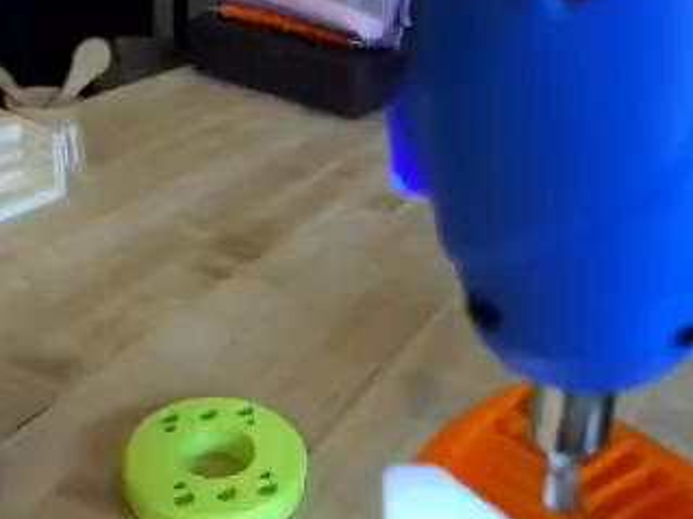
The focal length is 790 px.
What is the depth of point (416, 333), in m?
0.525
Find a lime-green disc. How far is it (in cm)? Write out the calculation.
Position in the image: (213, 470)
Endpoints: (122, 471), (305, 471)
Apparent span = 305 - 122 = 183 px
Real span ~ 8.5 cm
Distance = focal length * real span / apparent span = 790 * 8.5 / 183 = 36.7 cm
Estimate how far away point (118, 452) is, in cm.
40.5
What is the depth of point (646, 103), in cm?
7.3
